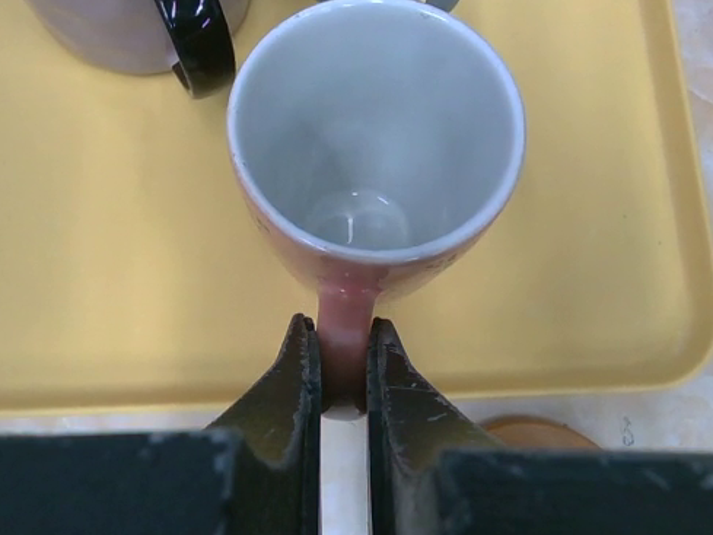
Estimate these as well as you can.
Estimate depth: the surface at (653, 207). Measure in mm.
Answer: 235 millimetres
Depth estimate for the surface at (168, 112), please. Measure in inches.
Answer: 8.4 inches
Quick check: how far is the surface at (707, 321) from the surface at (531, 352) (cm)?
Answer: 7.1 centimetres
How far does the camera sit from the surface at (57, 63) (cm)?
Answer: 21.2 centimetres
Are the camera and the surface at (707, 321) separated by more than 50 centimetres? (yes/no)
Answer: No
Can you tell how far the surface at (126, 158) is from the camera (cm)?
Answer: 20.9 centimetres
